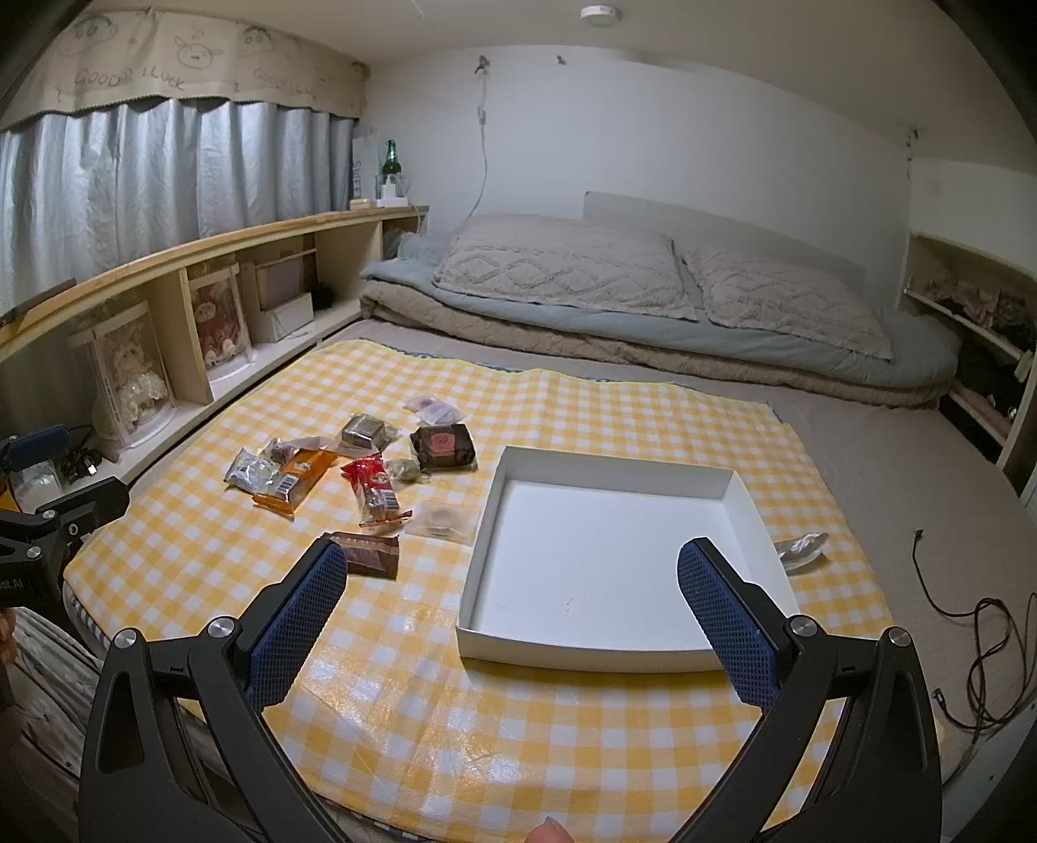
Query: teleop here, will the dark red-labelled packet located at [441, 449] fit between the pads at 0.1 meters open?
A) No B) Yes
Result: B
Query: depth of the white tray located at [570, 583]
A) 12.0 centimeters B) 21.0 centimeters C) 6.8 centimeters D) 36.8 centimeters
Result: D
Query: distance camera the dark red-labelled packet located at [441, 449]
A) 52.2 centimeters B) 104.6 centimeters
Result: A
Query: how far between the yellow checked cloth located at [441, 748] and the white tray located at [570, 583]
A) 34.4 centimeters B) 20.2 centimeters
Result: B
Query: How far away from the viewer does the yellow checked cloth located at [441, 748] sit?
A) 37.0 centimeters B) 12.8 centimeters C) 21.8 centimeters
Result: C
